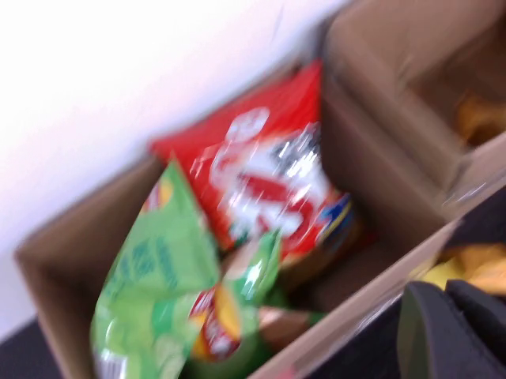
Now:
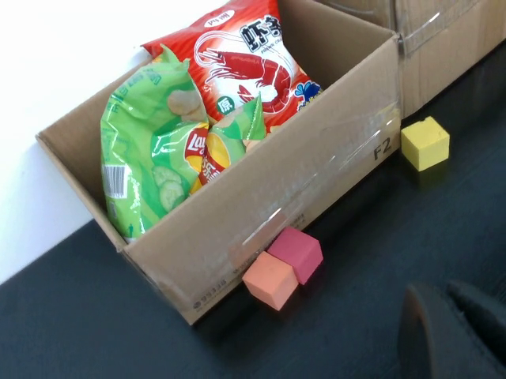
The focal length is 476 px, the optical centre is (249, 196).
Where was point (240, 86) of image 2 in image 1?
[259, 214]
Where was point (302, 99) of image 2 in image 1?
[327, 220]
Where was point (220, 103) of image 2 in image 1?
[233, 230]
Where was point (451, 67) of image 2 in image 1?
[493, 187]
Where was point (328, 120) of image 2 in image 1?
[362, 305]
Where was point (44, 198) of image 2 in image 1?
[14, 289]
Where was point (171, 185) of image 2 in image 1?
[173, 361]
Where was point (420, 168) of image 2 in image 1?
hidden
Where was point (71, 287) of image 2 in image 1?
out of view
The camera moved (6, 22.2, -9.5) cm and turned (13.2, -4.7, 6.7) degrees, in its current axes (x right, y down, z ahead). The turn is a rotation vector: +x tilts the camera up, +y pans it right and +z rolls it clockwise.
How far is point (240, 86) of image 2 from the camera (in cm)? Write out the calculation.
Match in image 1: (259, 214)
Lens distortion: small
With the camera's turn undone = (259, 214) rotated by (-13.2, 4.7, -6.7) degrees = (308, 323)
Parallax in y = 323 − 86 = 237 px
Pixels from centre = 323 − 196 = 127 px
Depth = (focal length × move down − pixels from centre × move ahead) / parallax = (476 × 22.2 − 127 × (-9.5)) / 237 = (10567.2 − (-1206.5)) / 237 = 11773.7 / 237 = 49.7 cm
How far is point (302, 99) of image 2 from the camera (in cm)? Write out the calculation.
Match in image 1: (327, 220)
Lens distortion: small
With the camera's turn undone = (327, 220) rotated by (-13.2, 4.7, -6.7) degrees = (381, 322)
Parallax in y = 322 − 99 = 223 px
Pixels from centre = 322 − 196 = 126 px
Depth = (focal length × move down − pixels from centre × move ahead) / parallax = (476 × 22.2 − 126 × (-9.5)) / 223 = (10567.2 − (-1197)) / 223 = 11764.2 / 223 = 52.8 cm
